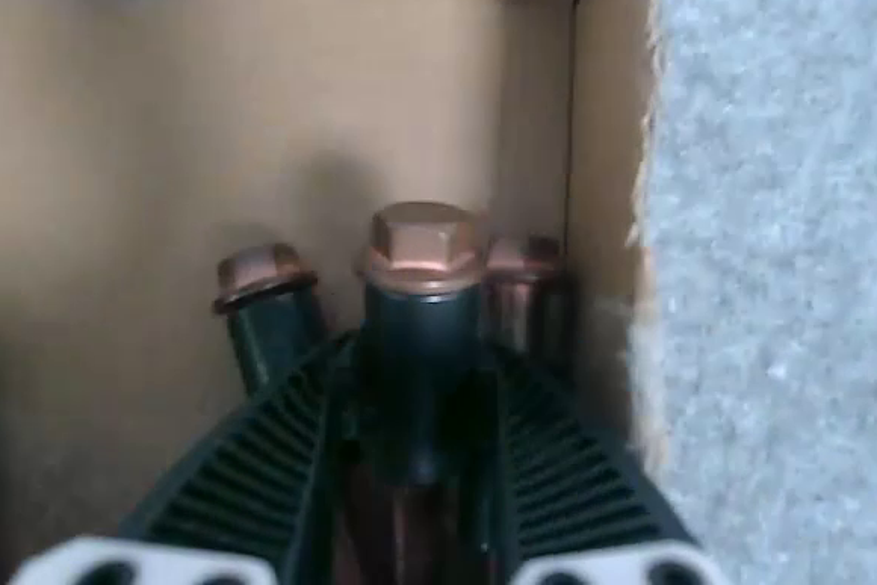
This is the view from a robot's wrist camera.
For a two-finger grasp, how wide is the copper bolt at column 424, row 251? 1.8 centimetres
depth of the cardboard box 16.4 centimetres
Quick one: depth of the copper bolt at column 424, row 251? 10.5 centimetres
